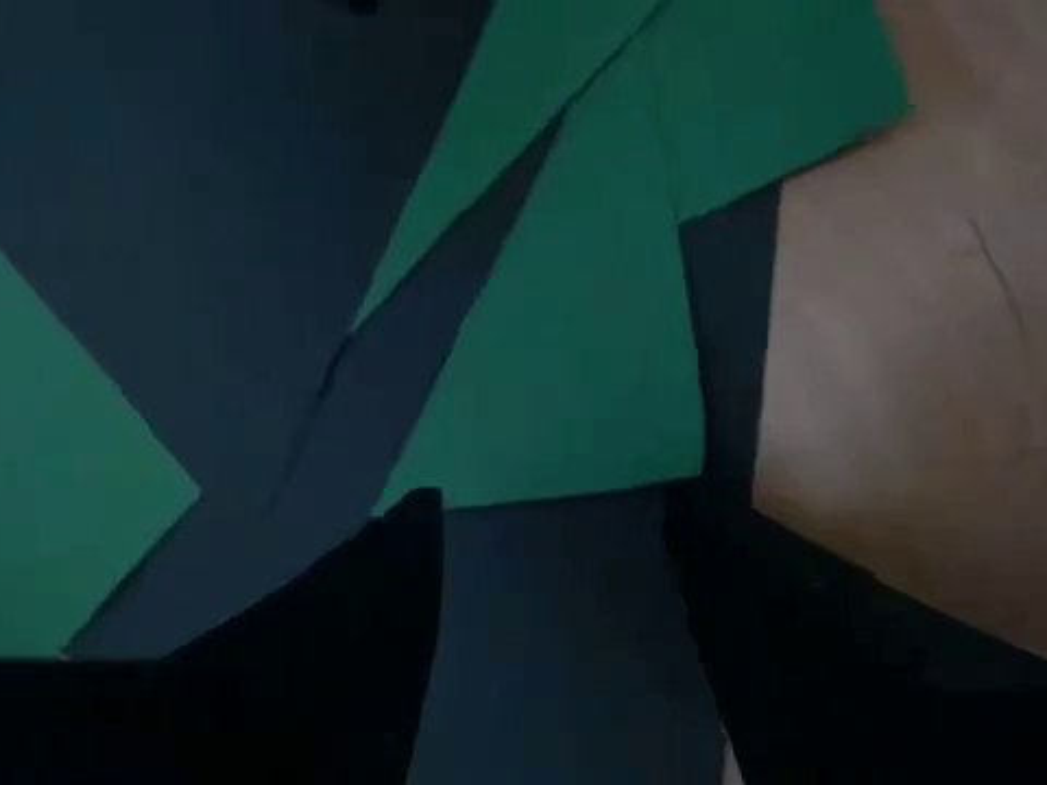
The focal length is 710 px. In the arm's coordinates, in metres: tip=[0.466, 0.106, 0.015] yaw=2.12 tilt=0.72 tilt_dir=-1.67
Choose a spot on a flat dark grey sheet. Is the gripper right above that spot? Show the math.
Flat dark grey sheet: at (552, 653)
Where the gripper would land: (596, 507)
Gap right in the image ≈ -0.009 m
Gap up in the image ≈ -0.026 m
Image right, in the arm's axes = (cos(yaw), sin(yaw)) = (cos(2.12), sin(2.12)) = (-0.522, 0.853)
Image up, in the arm's axes = (-sin(yaw), cos(yaw)) = (-0.853, -0.522)
Move = gap right * image right + gap up * image up = -0.009 * (-0.522, 0.853) + (-0.026) * (-0.853, -0.522) = (0.027, 0.006) m
New position = tip + move = (0.466, 0.106) + (0.027, 0.006) = (0.493, 0.112) m
Distance to move = sqrt(0.027^2 + 0.006^2) = 0.028 m
Lined up (within 0.02 m)? 0.028 >= 0.02, so no
